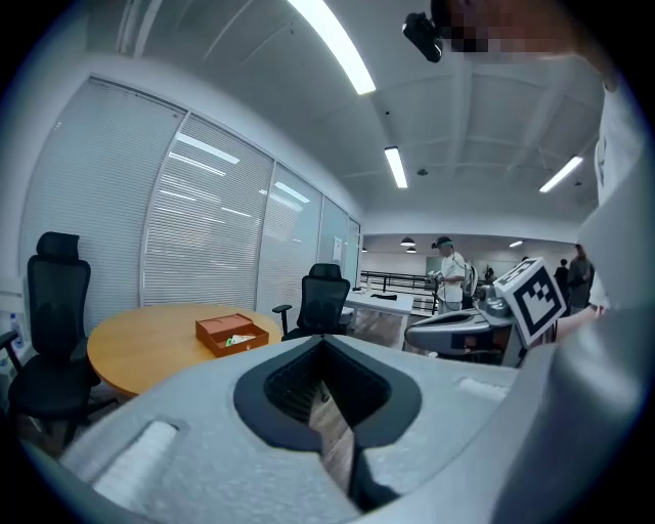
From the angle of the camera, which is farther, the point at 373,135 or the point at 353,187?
the point at 353,187

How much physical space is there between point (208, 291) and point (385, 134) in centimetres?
341.8

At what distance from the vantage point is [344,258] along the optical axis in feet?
11.129

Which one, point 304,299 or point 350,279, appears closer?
point 304,299

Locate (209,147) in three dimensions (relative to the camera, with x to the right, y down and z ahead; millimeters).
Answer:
(-1083, -1032, 1041)

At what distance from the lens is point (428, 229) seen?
3.372 m

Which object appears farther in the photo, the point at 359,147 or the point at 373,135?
the point at 359,147

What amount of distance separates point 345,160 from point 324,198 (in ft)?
4.075

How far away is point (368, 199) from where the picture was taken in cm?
425.6

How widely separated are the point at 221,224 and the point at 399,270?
5380 millimetres

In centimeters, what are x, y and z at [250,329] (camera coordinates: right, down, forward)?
(-38.4, 35.8, 69.9)

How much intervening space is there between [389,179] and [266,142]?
2.987 m

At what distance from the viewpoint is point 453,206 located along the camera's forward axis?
3.091m

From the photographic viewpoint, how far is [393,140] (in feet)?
7.795

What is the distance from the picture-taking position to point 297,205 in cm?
209.4

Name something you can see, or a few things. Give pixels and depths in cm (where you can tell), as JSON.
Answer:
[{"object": "box", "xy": [229, 328], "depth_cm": 61.1}, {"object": "person", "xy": [450, 273]}]

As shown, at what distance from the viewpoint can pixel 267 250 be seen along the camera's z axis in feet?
5.659

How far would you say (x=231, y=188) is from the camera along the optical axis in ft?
4.294
